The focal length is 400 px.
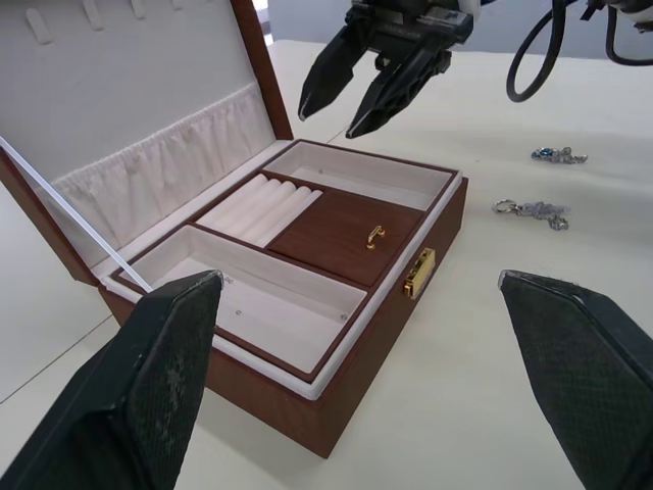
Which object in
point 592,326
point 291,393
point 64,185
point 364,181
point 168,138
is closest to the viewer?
point 592,326

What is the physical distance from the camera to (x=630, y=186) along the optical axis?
1.202 ft

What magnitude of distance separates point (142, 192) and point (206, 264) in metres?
0.069

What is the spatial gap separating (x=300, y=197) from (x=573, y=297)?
246 millimetres

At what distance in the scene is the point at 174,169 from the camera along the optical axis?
305 mm

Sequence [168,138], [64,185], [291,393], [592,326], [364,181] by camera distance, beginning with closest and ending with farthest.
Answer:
[592,326] < [291,393] < [64,185] < [168,138] < [364,181]

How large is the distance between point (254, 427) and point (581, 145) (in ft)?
1.422

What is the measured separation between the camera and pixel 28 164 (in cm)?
20.5

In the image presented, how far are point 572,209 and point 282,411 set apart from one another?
30.2cm

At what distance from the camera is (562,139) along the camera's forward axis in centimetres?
44.6

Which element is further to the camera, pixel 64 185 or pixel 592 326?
pixel 64 185

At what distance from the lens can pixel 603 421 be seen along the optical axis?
65 millimetres

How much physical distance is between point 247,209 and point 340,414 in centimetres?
16.4

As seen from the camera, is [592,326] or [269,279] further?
[269,279]

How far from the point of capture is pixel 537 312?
0.280ft

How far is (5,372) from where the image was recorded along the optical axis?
0.273m

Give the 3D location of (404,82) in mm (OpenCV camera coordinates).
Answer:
(44, -92, 228)

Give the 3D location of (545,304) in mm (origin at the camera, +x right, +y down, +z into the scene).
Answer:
(45, 12, 82)

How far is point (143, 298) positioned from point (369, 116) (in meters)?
0.185

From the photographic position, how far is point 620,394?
0.062 metres

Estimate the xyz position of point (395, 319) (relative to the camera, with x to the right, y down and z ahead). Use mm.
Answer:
(42, 46, 246)

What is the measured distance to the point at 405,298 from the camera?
253 mm

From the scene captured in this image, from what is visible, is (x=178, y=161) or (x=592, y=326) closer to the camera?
(x=592, y=326)
